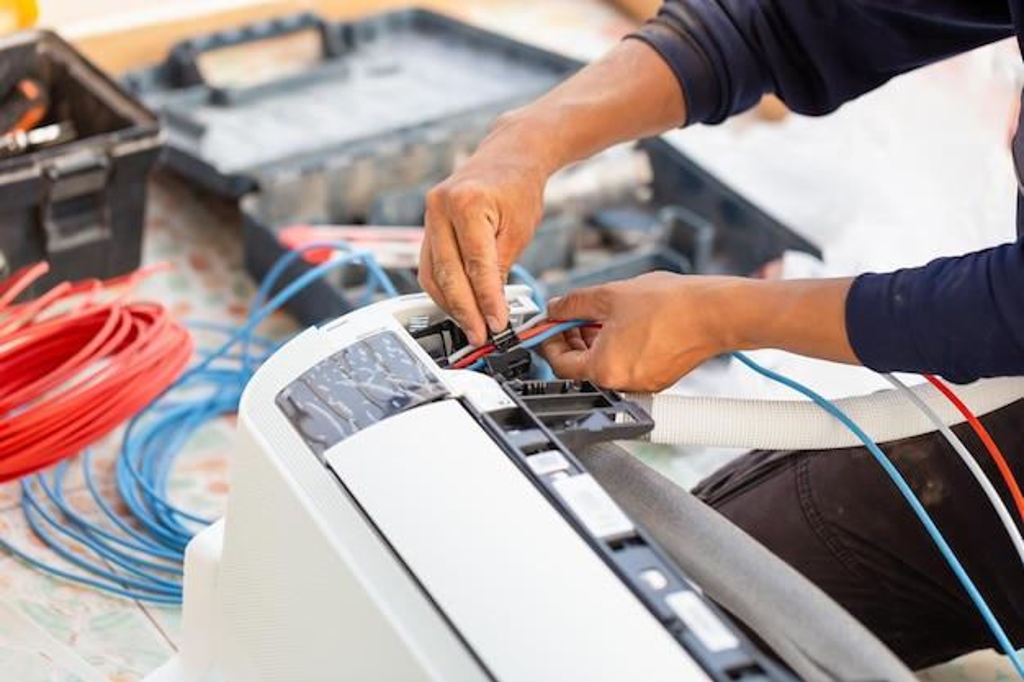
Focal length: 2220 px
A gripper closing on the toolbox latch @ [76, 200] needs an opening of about 5 cm.
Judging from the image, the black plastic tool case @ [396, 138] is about 62 cm long.
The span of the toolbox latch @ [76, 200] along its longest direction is 8 cm.
